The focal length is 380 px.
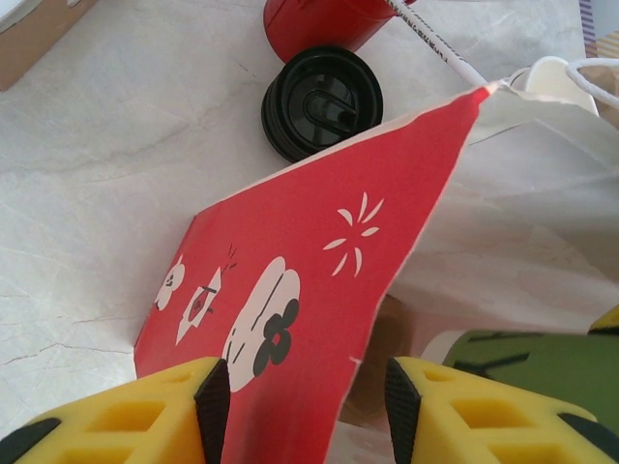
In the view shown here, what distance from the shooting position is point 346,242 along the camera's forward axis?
100mm

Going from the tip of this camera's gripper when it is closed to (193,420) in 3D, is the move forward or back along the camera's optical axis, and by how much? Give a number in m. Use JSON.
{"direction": "back", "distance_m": 0.026}

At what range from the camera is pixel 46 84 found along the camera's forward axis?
261mm

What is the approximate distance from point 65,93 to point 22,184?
7.1 cm

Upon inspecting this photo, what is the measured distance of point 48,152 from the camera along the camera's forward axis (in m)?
0.26

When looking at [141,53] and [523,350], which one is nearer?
[523,350]

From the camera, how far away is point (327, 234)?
0.11m

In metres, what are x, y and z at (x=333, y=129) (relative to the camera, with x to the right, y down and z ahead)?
(0.024, -0.087, 0.317)

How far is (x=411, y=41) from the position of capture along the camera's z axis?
430 millimetres

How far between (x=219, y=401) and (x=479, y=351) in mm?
115

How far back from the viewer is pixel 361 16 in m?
0.28

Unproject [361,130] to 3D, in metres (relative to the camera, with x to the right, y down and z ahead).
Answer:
(0.047, -0.085, 0.314)

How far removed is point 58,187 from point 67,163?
1.7cm

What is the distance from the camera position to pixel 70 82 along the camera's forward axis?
0.877ft

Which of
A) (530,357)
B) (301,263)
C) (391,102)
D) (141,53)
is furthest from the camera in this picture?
(391,102)

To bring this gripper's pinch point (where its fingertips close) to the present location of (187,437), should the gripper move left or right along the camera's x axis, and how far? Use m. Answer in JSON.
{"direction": "left", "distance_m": 0.021}

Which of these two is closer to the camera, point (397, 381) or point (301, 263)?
point (397, 381)

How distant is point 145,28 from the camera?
11.62 inches

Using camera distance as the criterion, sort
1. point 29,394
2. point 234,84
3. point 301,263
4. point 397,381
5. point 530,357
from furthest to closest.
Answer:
point 234,84 > point 29,394 > point 530,357 > point 301,263 > point 397,381

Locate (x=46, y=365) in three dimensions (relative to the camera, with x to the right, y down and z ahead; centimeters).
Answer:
(-16.9, 8.7, 24.6)

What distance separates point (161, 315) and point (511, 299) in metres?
0.21

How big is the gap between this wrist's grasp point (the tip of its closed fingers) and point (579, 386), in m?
0.10

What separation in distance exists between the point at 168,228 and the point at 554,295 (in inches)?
9.93

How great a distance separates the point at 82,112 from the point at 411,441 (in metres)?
0.29

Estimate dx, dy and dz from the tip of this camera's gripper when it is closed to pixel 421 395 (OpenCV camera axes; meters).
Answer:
(0.021, -0.005, -0.024)

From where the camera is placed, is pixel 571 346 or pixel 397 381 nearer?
pixel 397 381

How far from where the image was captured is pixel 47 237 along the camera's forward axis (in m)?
0.25
